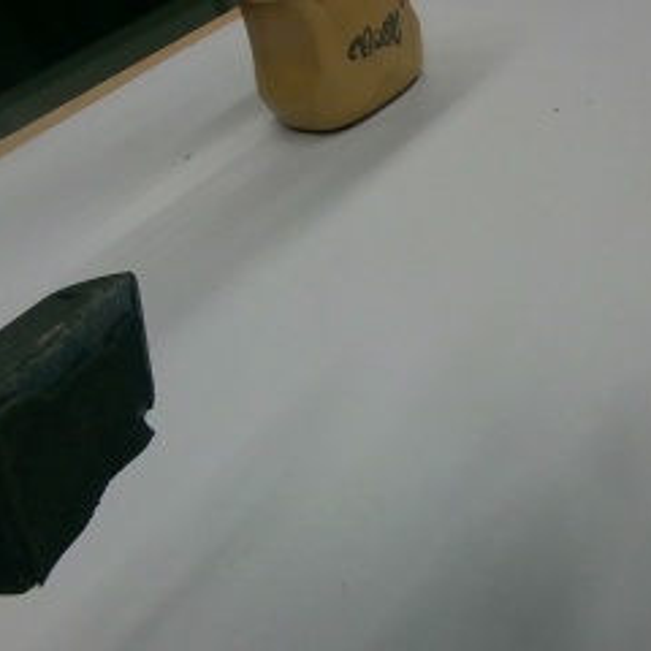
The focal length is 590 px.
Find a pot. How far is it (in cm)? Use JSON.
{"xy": [334, 61], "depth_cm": 25.6}
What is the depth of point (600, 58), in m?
0.270
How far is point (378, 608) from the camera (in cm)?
12.6
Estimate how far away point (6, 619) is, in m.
0.145
